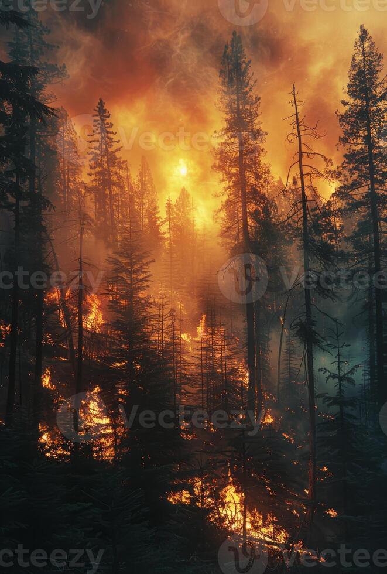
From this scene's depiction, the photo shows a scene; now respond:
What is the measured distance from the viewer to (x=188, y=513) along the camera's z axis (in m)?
10.4

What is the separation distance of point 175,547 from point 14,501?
21.6 feet

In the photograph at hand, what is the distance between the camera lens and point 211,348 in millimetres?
29906

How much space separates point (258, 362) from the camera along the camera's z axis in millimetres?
27078

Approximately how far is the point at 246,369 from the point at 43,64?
30.9 meters

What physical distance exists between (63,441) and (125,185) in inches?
2808

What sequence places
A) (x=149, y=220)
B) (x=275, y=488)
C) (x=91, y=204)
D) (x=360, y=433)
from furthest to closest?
1. (x=91, y=204)
2. (x=149, y=220)
3. (x=360, y=433)
4. (x=275, y=488)

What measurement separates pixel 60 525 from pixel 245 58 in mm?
25785

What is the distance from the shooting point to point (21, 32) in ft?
73.5

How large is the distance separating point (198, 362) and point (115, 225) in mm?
27671

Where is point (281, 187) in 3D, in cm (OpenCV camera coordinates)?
(2266, -2575, 7588)

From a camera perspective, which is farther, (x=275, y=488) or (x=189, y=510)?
(x=275, y=488)

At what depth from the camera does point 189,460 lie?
1377cm

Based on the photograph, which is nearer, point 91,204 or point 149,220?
point 149,220

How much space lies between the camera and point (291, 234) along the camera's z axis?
1445 cm

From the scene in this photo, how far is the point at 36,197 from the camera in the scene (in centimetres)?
1398

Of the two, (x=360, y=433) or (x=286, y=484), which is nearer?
(x=286, y=484)

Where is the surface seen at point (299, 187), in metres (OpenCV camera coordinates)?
(5.27, -4.96, 14.62)

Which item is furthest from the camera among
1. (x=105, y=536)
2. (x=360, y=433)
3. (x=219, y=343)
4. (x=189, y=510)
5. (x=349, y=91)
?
(x=219, y=343)

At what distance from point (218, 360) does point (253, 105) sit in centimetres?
2173

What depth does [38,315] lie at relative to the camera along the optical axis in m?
17.1

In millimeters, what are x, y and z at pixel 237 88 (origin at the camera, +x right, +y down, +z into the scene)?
(3016, -13474, 19938)

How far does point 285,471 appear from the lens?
47.0 ft
